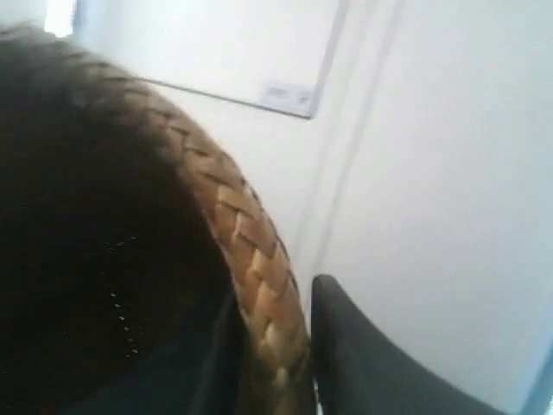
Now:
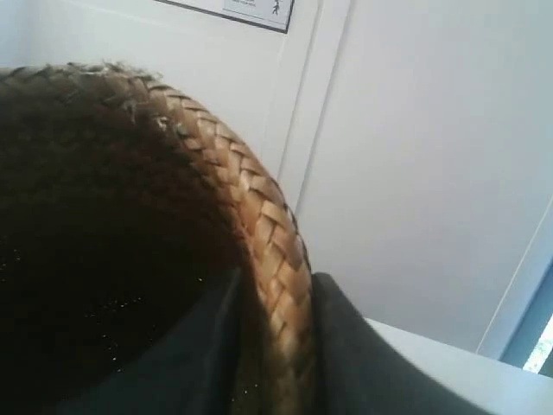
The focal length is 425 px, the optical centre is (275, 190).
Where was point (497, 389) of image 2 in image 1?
out of view
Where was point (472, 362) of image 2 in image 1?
out of view
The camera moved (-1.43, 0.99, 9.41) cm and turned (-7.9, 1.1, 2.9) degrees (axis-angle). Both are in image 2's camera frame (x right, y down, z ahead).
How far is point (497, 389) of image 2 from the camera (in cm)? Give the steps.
Same point in image 1: out of view, so can't triangulate
Estimated depth: about 55.1 cm
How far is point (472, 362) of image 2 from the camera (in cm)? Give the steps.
Same point in image 1: out of view, so can't triangulate
Estimated depth: about 59.2 cm
